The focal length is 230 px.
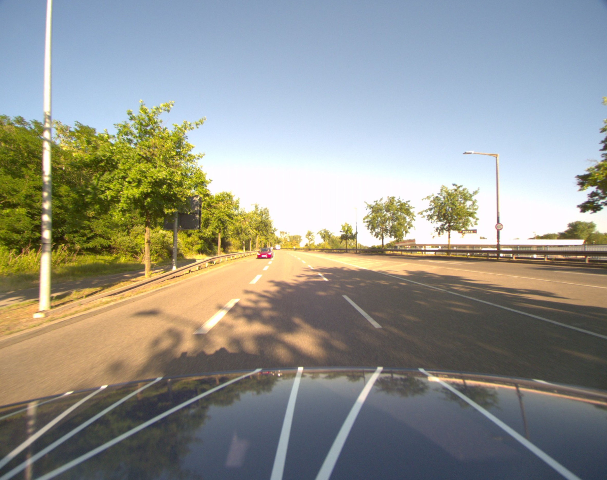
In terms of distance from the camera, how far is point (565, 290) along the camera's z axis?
7562 mm

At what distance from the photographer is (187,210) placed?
12.3 meters

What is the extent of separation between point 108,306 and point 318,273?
9.82m

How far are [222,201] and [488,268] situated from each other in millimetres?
21617

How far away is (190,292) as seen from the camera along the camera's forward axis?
915 centimetres

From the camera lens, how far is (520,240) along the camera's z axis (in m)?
43.3

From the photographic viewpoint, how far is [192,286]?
1045 cm

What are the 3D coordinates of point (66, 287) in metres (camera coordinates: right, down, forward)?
(-9.56, 1.91, 9.30)

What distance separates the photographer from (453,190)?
24455mm

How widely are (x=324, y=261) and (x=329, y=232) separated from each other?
38.2m

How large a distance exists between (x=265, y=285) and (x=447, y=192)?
909 inches

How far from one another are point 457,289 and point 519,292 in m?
1.73

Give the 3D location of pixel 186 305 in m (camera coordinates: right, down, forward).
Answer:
(-3.54, 1.99, 7.00)

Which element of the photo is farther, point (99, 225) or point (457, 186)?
point (457, 186)

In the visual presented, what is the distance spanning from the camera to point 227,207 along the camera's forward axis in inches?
860

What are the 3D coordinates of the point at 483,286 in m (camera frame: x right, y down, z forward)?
(6.68, 1.72, 8.74)

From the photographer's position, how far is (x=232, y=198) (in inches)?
889

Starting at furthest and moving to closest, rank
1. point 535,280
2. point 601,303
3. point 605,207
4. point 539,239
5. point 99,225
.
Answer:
point 539,239, point 99,225, point 605,207, point 535,280, point 601,303

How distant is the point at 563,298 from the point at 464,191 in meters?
18.8

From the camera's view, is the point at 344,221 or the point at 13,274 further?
the point at 344,221

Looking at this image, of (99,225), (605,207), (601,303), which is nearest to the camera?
(601,303)

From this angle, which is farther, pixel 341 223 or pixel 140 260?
pixel 341 223

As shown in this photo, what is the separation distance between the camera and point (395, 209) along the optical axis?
34.3 meters
